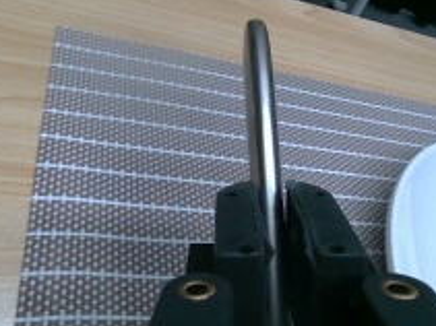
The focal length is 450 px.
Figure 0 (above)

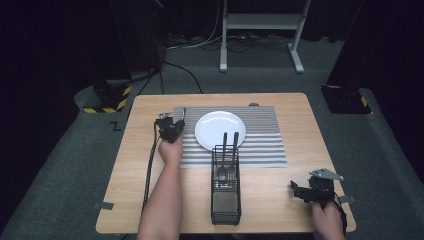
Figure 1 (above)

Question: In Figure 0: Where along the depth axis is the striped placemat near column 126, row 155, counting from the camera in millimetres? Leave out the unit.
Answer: 157

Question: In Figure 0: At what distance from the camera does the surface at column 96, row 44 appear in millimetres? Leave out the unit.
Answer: 192

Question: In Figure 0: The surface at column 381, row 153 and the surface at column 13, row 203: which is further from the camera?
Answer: surface at column 381, row 153

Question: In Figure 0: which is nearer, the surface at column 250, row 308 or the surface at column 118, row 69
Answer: surface at column 250, row 308

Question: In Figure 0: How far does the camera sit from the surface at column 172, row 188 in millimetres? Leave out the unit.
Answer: 154

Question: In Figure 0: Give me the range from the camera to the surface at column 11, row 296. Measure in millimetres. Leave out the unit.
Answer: 114

